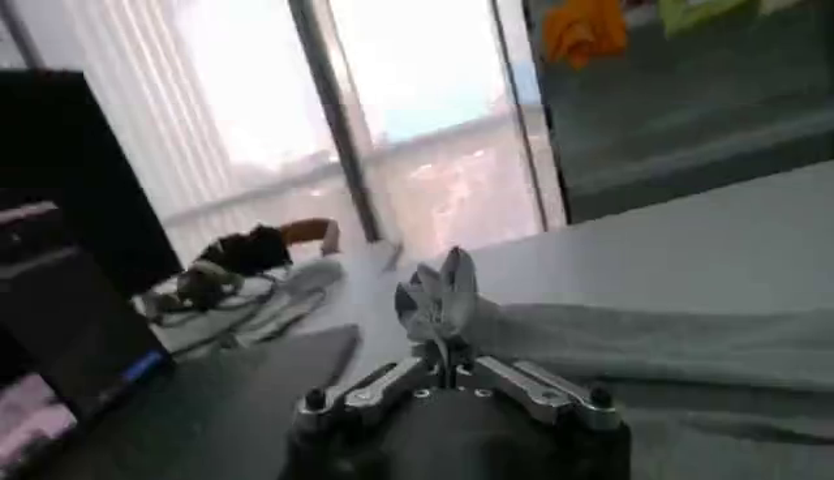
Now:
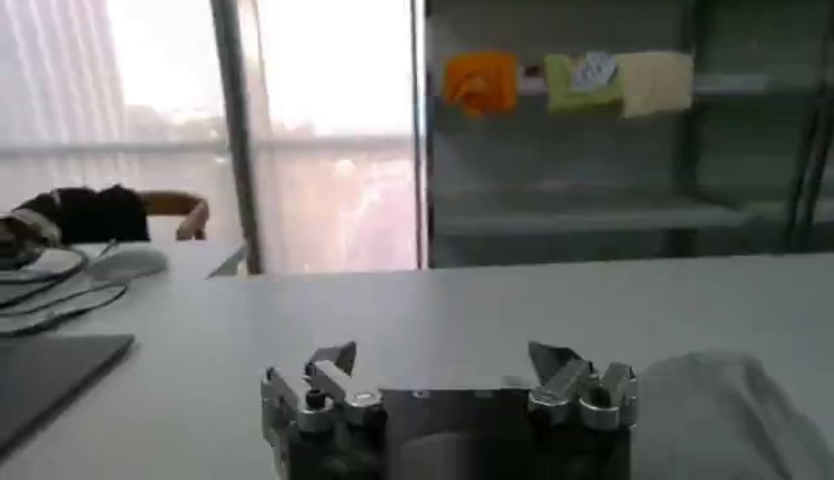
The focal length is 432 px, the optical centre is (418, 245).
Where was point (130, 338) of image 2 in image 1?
[355, 325]
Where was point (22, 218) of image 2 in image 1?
[202, 268]
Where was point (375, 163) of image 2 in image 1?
[480, 148]
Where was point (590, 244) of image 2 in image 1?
[738, 173]
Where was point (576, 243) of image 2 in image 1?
[720, 175]
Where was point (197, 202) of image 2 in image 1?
[327, 224]
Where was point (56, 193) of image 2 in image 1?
[218, 243]
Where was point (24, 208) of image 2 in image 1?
[200, 259]
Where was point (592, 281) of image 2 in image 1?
[796, 188]
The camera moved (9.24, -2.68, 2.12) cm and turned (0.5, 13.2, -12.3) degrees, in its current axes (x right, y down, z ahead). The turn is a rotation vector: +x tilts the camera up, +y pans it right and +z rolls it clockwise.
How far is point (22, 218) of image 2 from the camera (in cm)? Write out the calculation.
Same point in image 1: (202, 268)
Lens distortion: small
Without the rotation = (202, 268) rotated by (-0.5, -13.2, 12.3) degrees = (59, 210)
Parallax in x = 59 − 22 = 37 px
Pixels from centre = 59 − 418 = -359 px
Depth = (focal length × move right − pixels from centre × move ahead) ÷ parallax = (432 × 9.24 − (-359) × 2.12) ÷ 37 = (3991.68 − (-761.08)) ÷ 37 = 4752.76 ÷ 37 = 128.5 cm
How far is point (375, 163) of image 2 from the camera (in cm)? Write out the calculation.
Same point in image 1: (480, 148)
Lens distortion: small
Without the rotation = (480, 148) rotated by (-0.5, -13.2, 12.3) degrees = (399, 158)
Parallax in x = 399 − 375 = 24 px
Pixels from centre = 399 − 418 = -19 px
Depth = (focal length × move right − pixels from centre × move ahead) ÷ parallax = (432 × 9.24 − (-19) × 2.12) ÷ 24 = (3991.68 − (-40.28)) ÷ 24 = 4031.96 ÷ 24 = 168.0 cm
